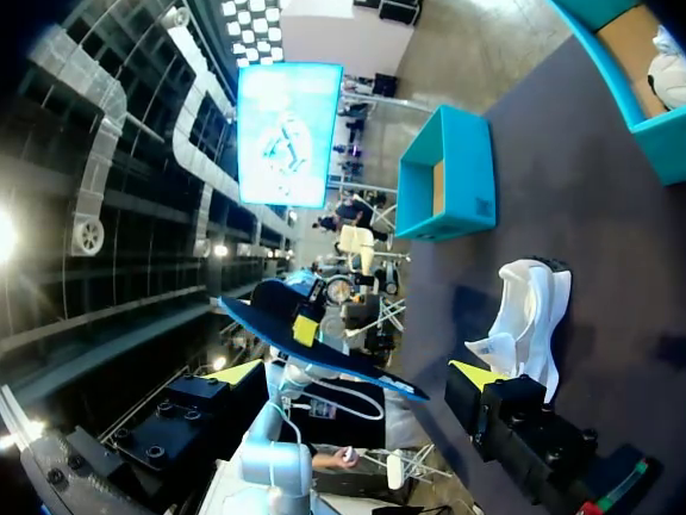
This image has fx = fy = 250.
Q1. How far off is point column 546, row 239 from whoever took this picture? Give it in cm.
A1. 33.5 centimetres

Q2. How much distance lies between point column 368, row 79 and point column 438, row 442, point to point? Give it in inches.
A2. 266.0 inches

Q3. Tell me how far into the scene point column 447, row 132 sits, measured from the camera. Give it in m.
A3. 0.492 metres

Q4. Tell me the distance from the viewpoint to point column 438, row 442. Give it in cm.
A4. 55.9 centimetres

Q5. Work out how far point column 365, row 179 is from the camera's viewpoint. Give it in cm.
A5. 600.8 centimetres

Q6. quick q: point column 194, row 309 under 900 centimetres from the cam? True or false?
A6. True

